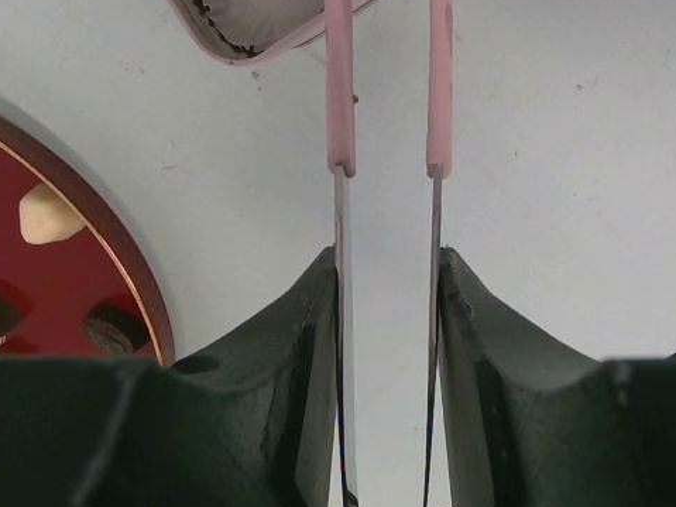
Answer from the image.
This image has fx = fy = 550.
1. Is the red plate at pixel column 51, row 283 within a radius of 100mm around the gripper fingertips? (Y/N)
N
